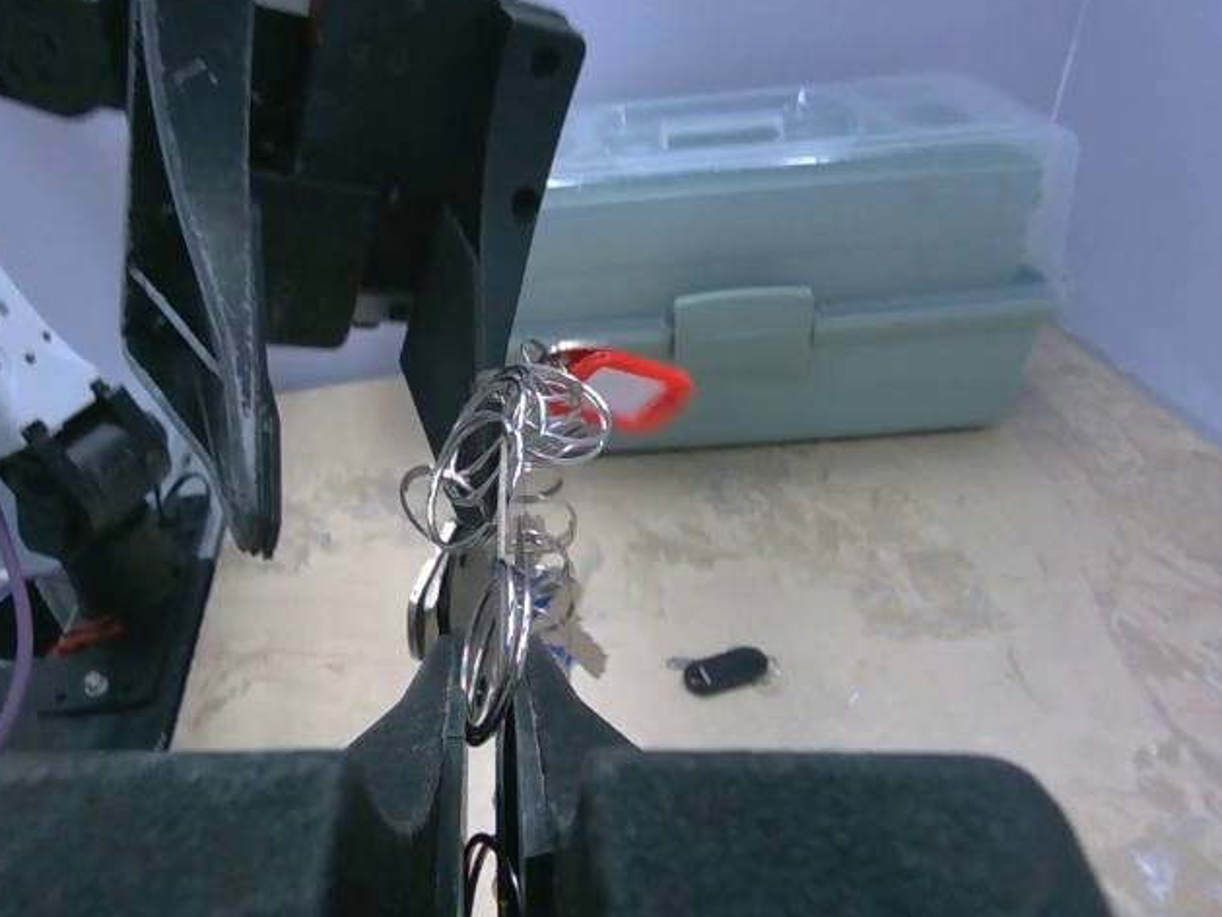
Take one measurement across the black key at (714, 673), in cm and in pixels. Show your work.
Actual size ≈ 5.0 cm
Endpoints: (684, 682), (768, 659)
Apparent size = √((768 − 684)² + (682 − 659)²) = 87 px
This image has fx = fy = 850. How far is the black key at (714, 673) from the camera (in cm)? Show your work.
Distance from the camera = focal length × actual size / apparent size = 850 × 5.0 / 87 = 48.9 cm
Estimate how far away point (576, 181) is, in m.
0.526
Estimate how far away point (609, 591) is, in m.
0.536
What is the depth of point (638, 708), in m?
0.461
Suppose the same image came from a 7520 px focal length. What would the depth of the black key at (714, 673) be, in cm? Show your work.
Distance from the camera = focal length × actual size / apparent size = 7520 × 5.0 / 87 = 432.2 cm
